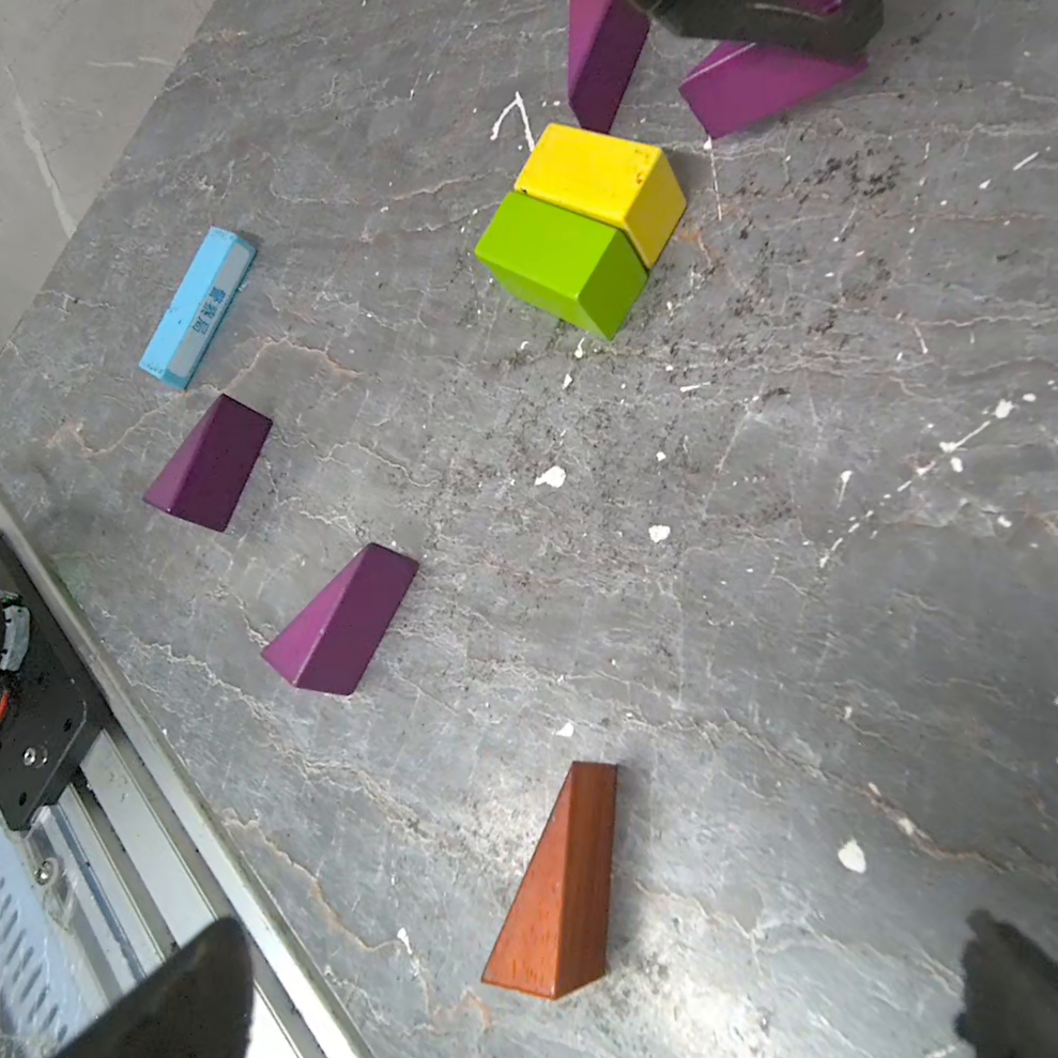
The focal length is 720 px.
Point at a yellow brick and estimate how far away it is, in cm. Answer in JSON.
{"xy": [589, 173], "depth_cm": 27.3}
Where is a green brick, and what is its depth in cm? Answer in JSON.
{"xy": [562, 258], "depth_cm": 26.9}
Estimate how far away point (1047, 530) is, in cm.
20.3
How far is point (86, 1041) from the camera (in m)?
0.072
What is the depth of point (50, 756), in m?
0.348
